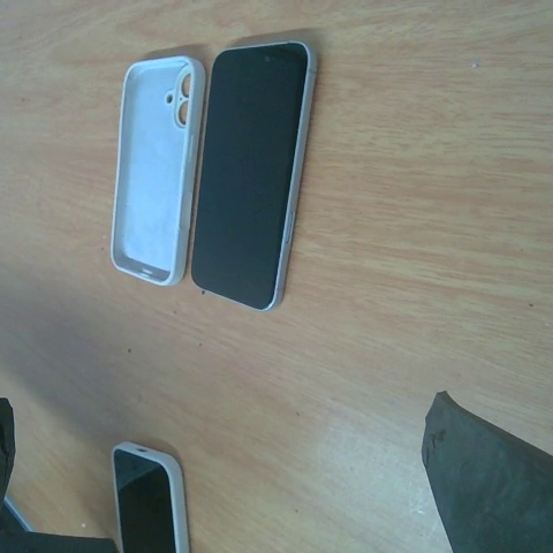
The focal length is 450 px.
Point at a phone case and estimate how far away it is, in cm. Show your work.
Position in the image: (159, 131)
Edge pixels: (144, 278), (166, 57)
Size in the image = sqrt((166 - 144)**2 + (278 - 57)**2) = 222 px
Real size ~ 15.4 cm
Distance from the camera = focal length * real size / size in the image = 450 * 15.4 / 222 = 31.2 cm
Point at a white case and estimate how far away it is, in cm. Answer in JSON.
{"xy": [164, 460], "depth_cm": 33.3}
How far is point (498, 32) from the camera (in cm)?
18.1
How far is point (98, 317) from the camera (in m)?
0.394
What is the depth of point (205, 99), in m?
0.290
